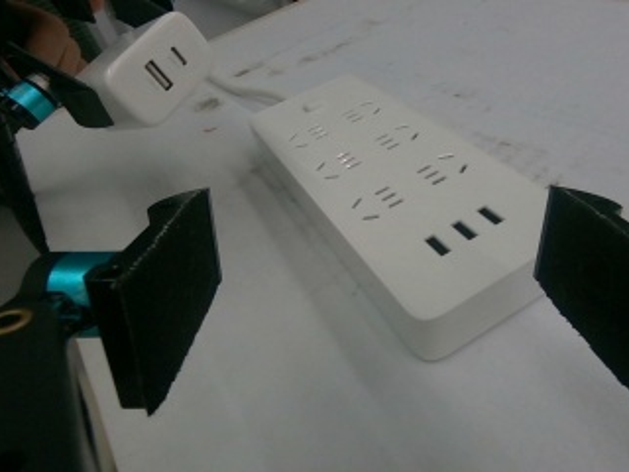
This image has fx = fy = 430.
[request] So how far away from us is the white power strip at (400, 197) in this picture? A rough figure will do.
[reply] 0.20 metres.
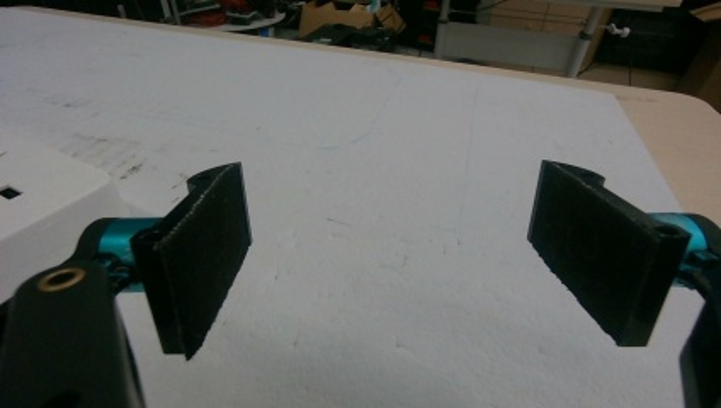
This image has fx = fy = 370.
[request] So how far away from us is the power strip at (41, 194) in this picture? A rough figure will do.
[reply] 0.15 metres.
